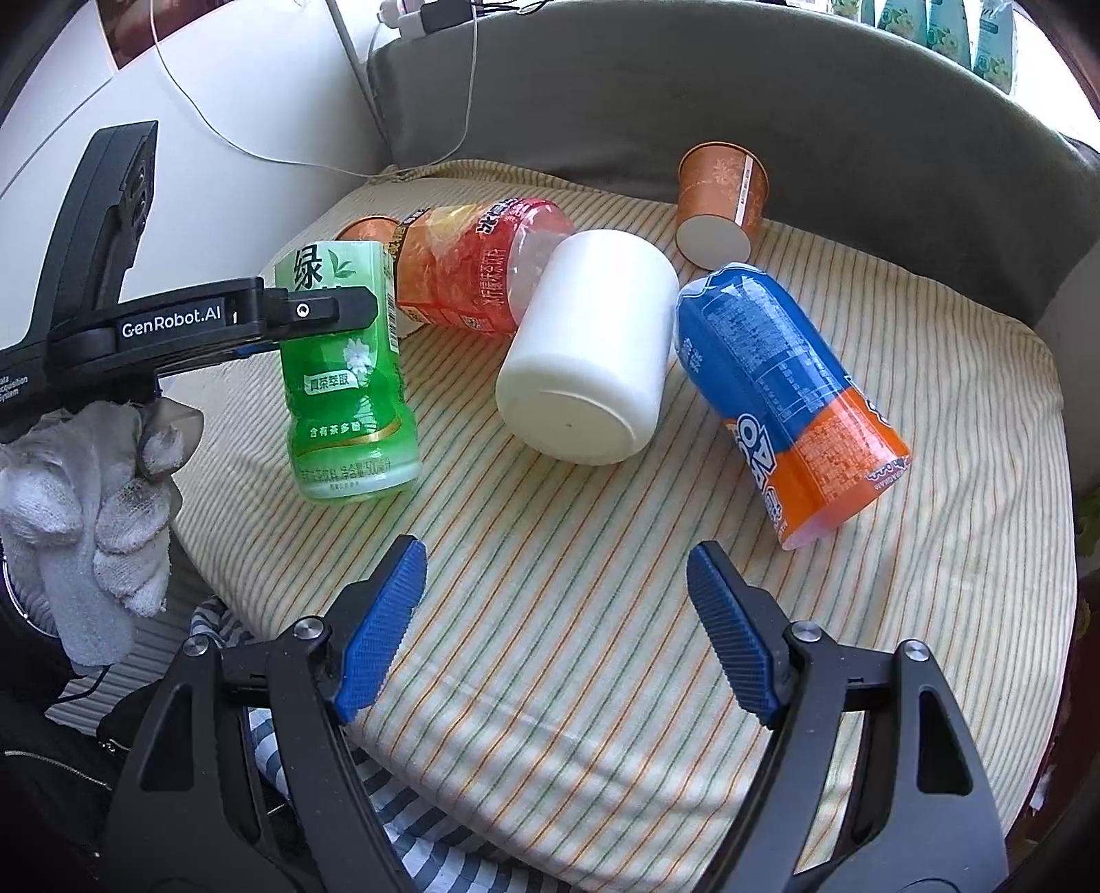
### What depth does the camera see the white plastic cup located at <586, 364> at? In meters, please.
0.150 meters.

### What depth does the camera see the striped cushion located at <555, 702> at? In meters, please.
0.145 meters.

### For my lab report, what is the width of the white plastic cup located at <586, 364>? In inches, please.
2.5 inches.

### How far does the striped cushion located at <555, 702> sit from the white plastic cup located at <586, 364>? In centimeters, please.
13.3 centimeters.

